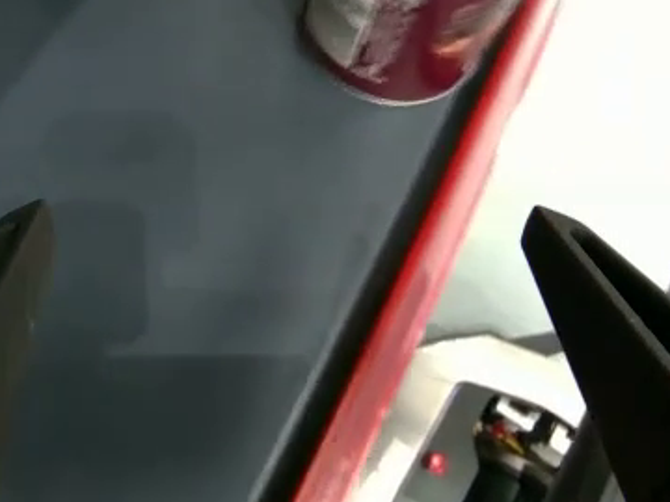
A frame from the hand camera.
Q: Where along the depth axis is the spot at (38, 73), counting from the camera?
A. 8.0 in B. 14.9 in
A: A. 8.0 in
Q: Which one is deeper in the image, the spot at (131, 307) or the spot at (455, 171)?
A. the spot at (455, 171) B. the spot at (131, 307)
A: A. the spot at (455, 171)
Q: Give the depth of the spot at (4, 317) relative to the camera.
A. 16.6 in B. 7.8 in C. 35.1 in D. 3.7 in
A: D. 3.7 in
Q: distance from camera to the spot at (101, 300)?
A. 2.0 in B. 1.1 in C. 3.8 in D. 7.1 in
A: D. 7.1 in
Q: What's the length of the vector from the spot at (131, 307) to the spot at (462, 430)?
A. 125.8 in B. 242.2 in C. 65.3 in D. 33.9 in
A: D. 33.9 in
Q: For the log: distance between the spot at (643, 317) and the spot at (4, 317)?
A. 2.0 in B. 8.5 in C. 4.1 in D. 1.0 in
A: C. 4.1 in
